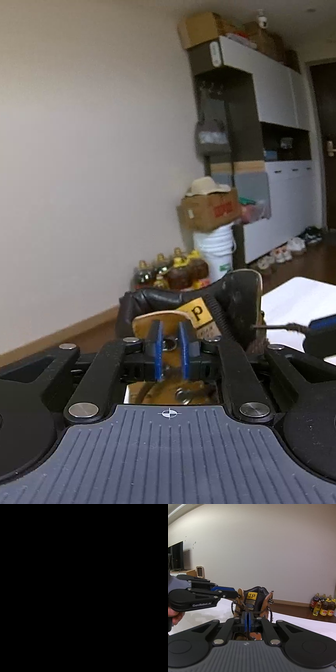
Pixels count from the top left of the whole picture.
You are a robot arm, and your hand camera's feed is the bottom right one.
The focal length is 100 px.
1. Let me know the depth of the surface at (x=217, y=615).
Estimated at 0.429 m.
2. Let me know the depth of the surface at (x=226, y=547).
Estimated at 1.897 m.
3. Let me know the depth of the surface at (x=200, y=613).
Estimated at 0.420 m.
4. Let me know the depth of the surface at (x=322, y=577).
Estimated at 1.563 m.
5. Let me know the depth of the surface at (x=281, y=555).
Estimated at 1.674 m.
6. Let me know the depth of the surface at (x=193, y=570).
Estimated at 2.266 m.
